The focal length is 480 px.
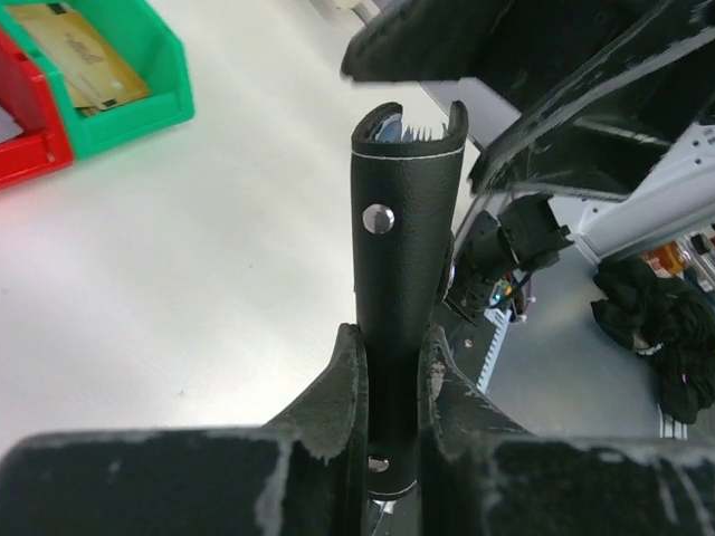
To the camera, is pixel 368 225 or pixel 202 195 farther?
pixel 202 195

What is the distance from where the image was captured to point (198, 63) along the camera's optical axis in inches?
21.08

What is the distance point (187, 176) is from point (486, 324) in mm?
399

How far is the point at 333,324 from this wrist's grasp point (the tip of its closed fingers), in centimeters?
35.2

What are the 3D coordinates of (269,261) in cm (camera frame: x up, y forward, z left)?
(0.6, 48.4, 8.5)

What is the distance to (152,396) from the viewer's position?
1.243 feet

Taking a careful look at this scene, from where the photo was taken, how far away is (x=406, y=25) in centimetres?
15.8

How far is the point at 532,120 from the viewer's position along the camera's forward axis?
0.127 metres

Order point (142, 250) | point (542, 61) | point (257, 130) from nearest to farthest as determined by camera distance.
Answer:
point (542, 61), point (142, 250), point (257, 130)

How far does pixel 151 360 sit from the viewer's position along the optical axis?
0.389m

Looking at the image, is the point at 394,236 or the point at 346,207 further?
the point at 346,207

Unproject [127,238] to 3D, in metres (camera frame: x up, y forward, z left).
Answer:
(0.024, 0.417, 0.188)

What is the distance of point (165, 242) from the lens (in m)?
0.434

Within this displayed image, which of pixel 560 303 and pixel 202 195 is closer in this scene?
pixel 202 195

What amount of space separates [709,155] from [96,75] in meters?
0.580

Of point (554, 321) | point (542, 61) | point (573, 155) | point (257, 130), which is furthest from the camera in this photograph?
point (554, 321)

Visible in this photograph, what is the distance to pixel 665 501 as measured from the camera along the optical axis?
0.029 meters

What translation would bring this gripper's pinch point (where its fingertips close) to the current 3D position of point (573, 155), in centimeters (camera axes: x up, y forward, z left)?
(5.7, 0.6, -6.0)

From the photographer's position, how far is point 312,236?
0.528 metres

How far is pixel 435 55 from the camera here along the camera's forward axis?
0.176 metres

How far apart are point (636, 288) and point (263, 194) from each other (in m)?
0.662

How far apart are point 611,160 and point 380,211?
0.112 m

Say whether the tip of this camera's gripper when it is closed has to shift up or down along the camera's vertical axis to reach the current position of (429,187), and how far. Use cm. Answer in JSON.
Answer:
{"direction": "up", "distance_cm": 3.5}

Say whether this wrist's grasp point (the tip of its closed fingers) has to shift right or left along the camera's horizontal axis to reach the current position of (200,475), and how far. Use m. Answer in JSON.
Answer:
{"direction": "left", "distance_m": 0.022}

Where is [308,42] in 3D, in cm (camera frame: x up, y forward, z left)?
(30.4, 65.9, 6.4)

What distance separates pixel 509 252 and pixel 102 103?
1.509 ft

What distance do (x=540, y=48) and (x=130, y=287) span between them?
34.9 centimetres
